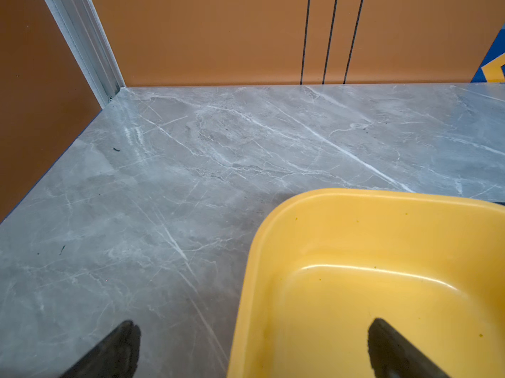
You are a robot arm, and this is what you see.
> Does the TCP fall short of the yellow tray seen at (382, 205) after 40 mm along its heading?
Yes
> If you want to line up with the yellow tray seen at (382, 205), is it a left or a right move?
right
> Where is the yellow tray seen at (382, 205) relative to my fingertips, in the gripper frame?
Right by 77 mm, then up by 21 mm, then forward by 60 mm
